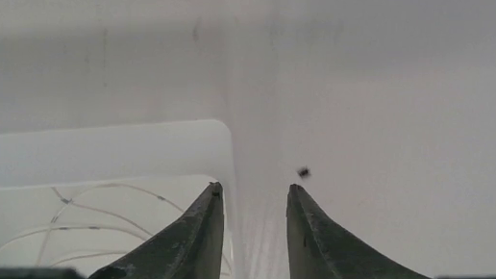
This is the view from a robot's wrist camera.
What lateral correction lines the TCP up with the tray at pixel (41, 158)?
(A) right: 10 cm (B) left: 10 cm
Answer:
(B) left: 10 cm
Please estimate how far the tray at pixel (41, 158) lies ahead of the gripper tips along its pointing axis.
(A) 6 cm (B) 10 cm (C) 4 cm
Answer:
(C) 4 cm
